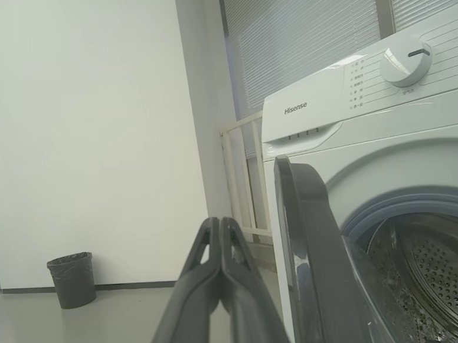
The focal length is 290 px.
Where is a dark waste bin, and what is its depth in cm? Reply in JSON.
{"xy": [77, 283], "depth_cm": 162.4}
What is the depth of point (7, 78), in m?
1.826
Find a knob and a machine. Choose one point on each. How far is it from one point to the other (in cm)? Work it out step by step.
Knob: at (407, 57), depth ~ 33.1 cm
Machine: at (425, 139), depth ~ 33.0 cm
Offset in the image plane ~ 10.0 cm
Depth offset = 33.1 - 33.0 = 0.1 cm
Distance = sqrt(offset in the image plane**2 + depth offset**2) = sqrt(10.0**2 + 0.1**2) = 10.0 cm
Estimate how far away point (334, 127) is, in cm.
44.4
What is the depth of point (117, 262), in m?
1.788
